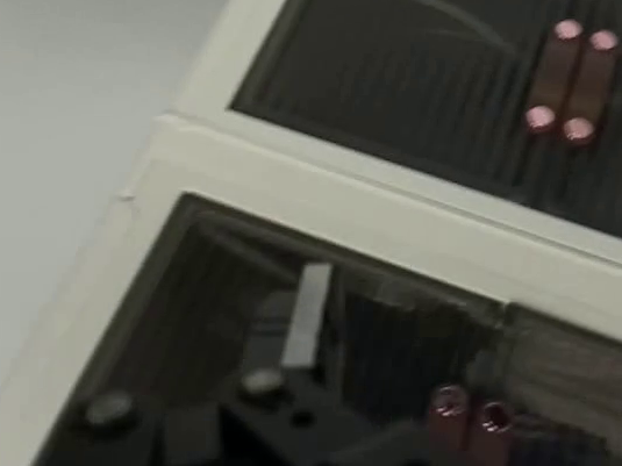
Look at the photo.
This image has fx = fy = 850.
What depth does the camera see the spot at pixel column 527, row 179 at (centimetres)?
About 48.0cm from the camera.
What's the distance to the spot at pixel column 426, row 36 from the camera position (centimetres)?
It's about 51.8cm away.
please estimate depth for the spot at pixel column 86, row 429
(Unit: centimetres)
Depth: 10.8cm.
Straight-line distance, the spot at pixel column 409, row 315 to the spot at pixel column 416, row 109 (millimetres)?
125mm or so.
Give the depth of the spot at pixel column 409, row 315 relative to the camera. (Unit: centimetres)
Depth: 45.8cm.
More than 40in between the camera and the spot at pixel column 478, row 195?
No.
